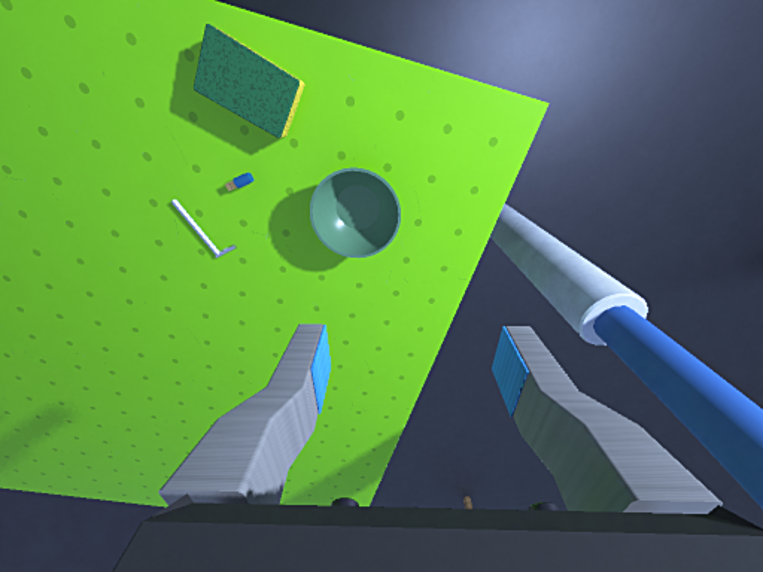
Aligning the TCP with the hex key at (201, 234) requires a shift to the left.
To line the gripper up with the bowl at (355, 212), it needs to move 4.9 cm left.
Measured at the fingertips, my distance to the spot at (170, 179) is 37.0 cm.
